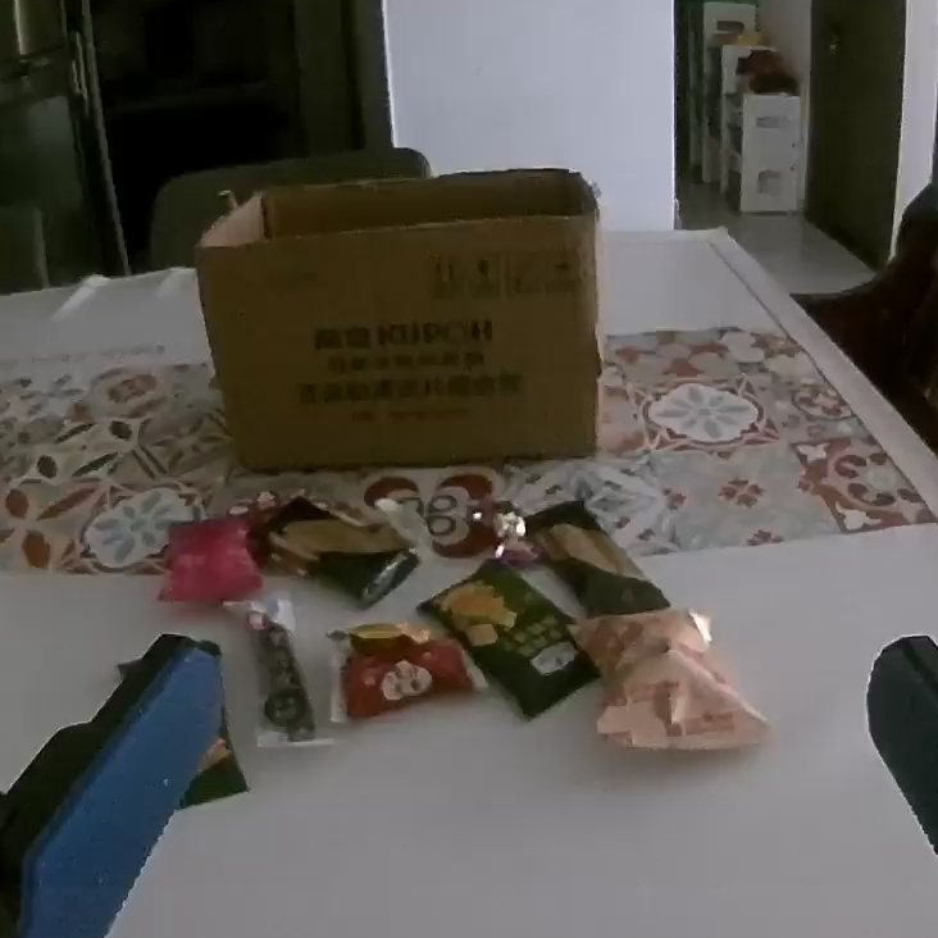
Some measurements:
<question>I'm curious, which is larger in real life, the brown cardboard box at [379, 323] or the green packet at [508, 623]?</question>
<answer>The brown cardboard box.</answer>
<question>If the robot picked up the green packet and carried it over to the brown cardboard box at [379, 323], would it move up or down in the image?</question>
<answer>Up.</answer>
